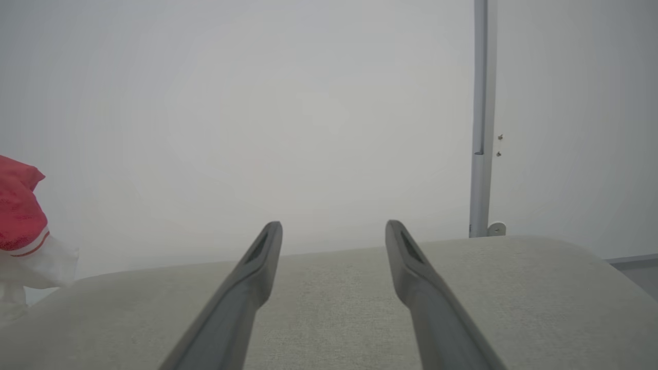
> Straight-line distance, the point at 370,342 to the grey vertical pole at 481,118? Report lengths in mm.
518 millimeters
> Which sits further from the lens, the point at 66,147 or the point at 370,342?
the point at 66,147
> So how far is the point at 267,207 from the point at 311,53? Report lengths in mm.
353 millimeters
> Depth to the grey vertical pole at 481,118, please. Report lengths in mm.
564 millimeters
> Need the farther of the point at 595,355 and the point at 204,164 from the camera.
the point at 204,164
> In this image, is the point at 311,53 over 300 millimeters away from the camera? Write 1 for yes and 0 for no.
1
> How far is the point at 66,147 to the point at 92,105? Report lengths in mm.
144 millimeters
> Work out how far the point at 267,207 is from the camera's viewpoint. Report lengths in mm.
613 millimeters
